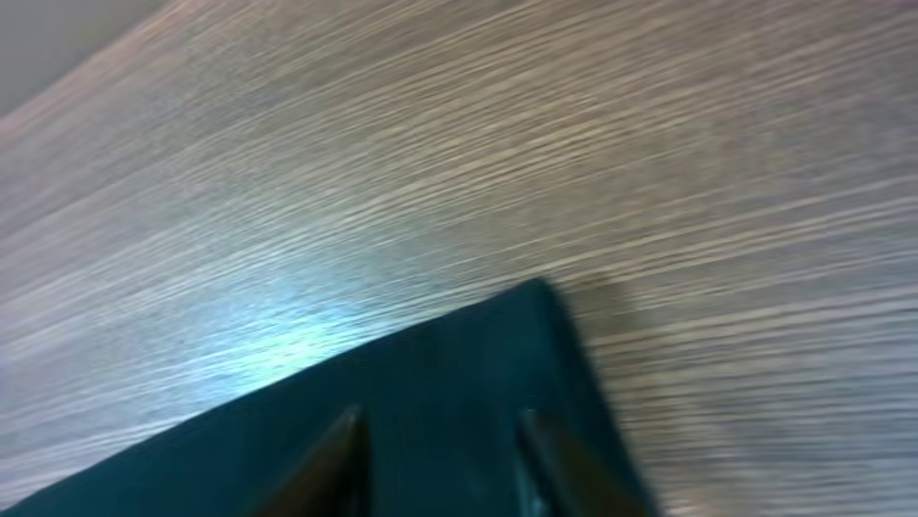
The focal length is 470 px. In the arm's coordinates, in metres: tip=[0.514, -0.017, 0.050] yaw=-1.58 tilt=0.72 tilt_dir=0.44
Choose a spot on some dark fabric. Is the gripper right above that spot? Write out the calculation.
Dark fabric: at (445, 379)
Going straight down, the gripper lands at: (518, 403)
Error right in the picture ~ -0.024 m
Error up in the picture ~ 0.007 m
Picture right, in the arm's axes = (cos(yaw), sin(yaw)) = (cos(-1.58), sin(-1.58)) = (-0.009, -1.000)
Picture up, in the arm's axes = (-sin(yaw), cos(yaw)) = (1.000, -0.009)
Move = error right * picture right + error up * picture up = -0.024 * (-0.009, -1.000) + 0.007 * (1.000, -0.009) = (0.007, 0.024) m
Goal = tip + move = (0.514, -0.017) + (0.007, 0.024) = (0.521, 0.007) m
Distance to move = sqrt(0.007**2 + 0.024**2) = 0.025 m
Lined up (within 0.02 m)? 0.025 >= 0.02, so no
